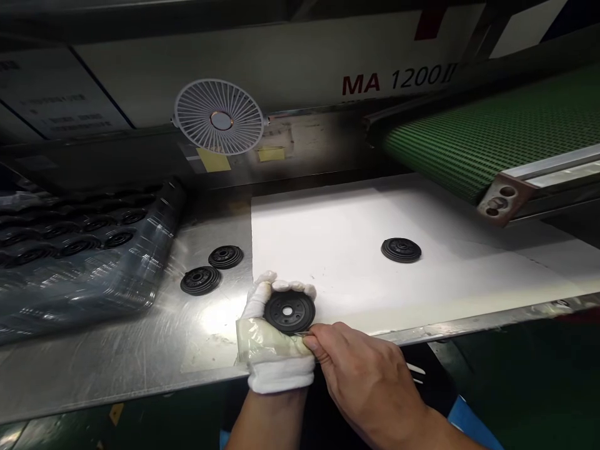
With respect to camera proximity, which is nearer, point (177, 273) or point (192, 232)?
point (177, 273)

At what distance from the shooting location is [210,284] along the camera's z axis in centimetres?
32.1

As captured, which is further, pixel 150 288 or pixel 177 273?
pixel 177 273

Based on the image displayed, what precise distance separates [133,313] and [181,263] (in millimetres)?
149

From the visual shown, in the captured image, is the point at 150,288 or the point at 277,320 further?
the point at 150,288

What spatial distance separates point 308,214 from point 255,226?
5.03 inches

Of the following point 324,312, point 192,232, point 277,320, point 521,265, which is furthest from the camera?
point 192,232

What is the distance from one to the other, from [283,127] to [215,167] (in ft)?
0.755

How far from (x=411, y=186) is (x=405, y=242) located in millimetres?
275

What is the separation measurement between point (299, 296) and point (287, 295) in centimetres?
1.7

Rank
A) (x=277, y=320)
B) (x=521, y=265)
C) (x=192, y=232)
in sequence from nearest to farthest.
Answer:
1. (x=277, y=320)
2. (x=521, y=265)
3. (x=192, y=232)

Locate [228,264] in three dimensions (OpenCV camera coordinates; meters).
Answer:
(-0.132, 0.096, 0.361)

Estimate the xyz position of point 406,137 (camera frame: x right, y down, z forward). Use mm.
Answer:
(177, -192, 323)

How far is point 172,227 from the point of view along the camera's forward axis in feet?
1.464

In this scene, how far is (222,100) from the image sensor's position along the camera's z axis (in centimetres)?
32.0

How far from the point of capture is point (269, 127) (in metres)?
0.487

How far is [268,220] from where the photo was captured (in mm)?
460

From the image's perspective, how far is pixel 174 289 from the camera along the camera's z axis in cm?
33.8

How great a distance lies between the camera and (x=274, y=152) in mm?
537

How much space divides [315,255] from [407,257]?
0.512 feet

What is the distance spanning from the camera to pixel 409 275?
1.038 ft

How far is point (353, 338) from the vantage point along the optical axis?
0.664 ft

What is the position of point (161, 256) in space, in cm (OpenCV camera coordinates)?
(-27.0, 8.0, 37.8)
